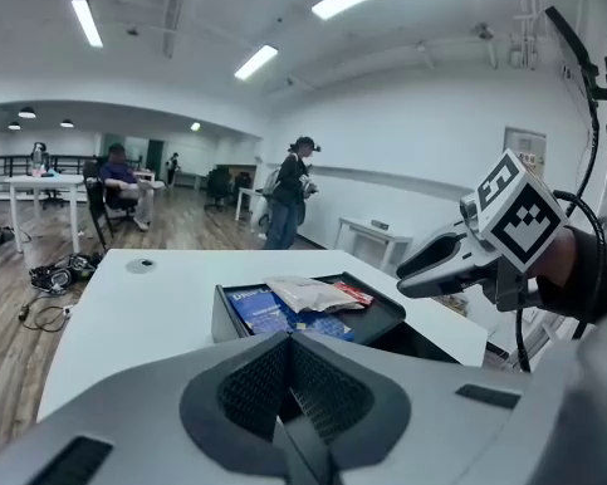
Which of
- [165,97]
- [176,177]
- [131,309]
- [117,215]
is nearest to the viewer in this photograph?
[131,309]

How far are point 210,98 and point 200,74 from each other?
54.6 cm

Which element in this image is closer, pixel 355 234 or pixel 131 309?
pixel 131 309

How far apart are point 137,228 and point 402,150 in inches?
149.07

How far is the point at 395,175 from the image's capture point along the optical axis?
7.529 feet

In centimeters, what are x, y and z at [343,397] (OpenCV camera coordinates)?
(1.7, 6.3, 6.4)

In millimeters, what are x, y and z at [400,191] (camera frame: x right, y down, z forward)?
(1245, -646, 2281)

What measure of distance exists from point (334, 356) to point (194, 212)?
432.2 centimetres

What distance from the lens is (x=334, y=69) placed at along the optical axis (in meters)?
2.483

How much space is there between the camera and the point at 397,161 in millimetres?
2240

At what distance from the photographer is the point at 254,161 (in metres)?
4.503

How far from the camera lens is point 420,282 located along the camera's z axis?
202 millimetres

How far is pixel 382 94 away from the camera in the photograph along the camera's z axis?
2236 millimetres

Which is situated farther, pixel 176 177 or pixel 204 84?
pixel 176 177

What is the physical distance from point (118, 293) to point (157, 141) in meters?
5.425

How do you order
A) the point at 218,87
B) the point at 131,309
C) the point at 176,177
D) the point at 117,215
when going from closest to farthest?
the point at 131,309 → the point at 117,215 → the point at 218,87 → the point at 176,177

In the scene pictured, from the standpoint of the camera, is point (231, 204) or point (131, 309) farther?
point (231, 204)

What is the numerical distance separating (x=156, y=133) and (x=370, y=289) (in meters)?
5.499

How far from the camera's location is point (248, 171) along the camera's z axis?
15.206ft

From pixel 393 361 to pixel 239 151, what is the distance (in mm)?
5658

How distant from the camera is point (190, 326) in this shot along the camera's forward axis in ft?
0.755

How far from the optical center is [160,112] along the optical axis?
285.0 cm

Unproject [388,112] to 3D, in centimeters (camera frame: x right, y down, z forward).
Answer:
(120.3, -177.5, 221.9)
